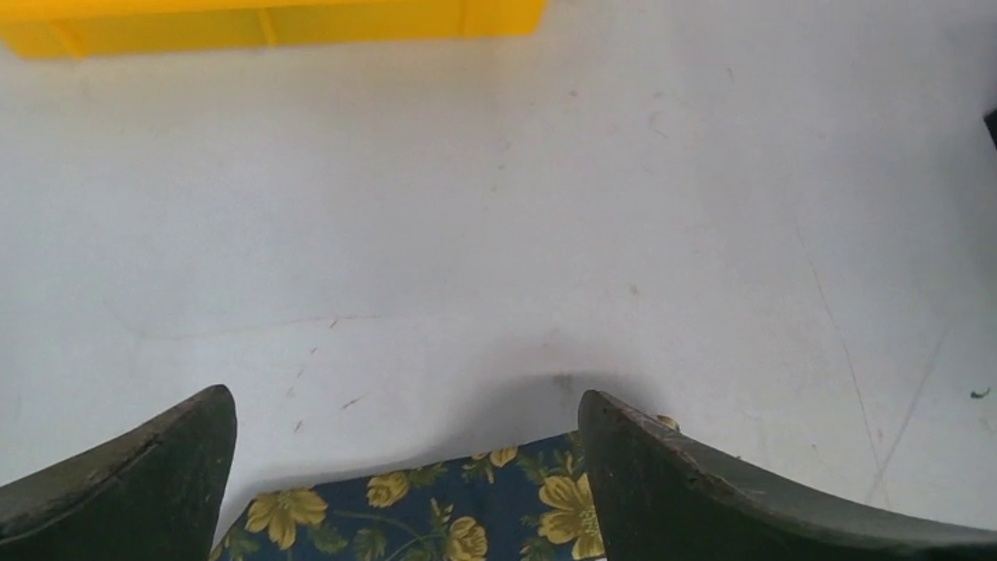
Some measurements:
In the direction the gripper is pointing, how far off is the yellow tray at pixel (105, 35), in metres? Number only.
0.305
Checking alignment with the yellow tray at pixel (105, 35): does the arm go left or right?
left
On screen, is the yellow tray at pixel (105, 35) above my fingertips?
yes
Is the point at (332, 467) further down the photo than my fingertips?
yes
